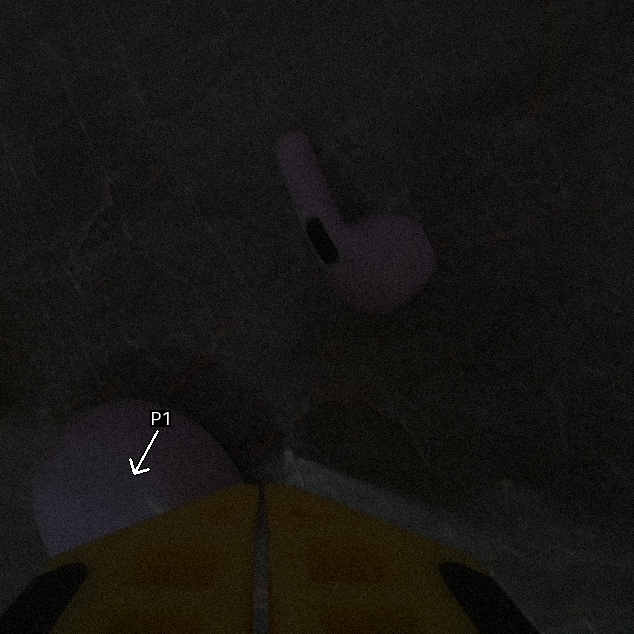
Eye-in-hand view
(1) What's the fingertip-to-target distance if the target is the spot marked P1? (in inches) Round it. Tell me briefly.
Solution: Close to 1 inch.
